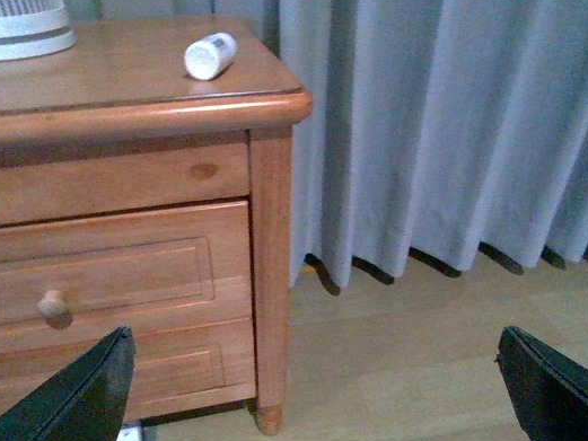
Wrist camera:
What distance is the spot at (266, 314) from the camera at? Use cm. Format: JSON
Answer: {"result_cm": 49}
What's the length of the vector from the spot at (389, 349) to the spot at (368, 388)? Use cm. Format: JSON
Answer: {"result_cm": 10}
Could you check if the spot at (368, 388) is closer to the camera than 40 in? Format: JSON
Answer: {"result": true}
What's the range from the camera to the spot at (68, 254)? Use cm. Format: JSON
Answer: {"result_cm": 39}
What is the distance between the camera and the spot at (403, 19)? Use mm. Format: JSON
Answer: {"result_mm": 697}
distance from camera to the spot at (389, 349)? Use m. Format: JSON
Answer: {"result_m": 0.80}
